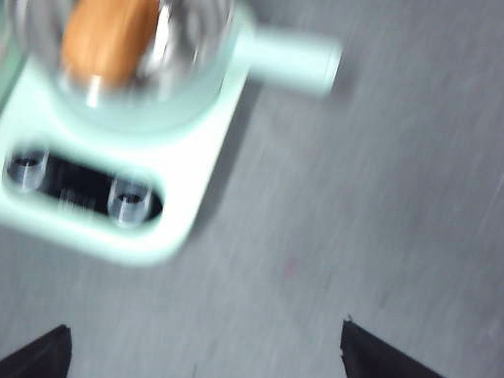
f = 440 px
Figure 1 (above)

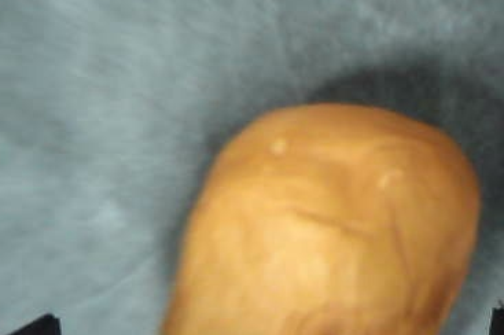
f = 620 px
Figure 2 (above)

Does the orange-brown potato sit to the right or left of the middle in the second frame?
Right.
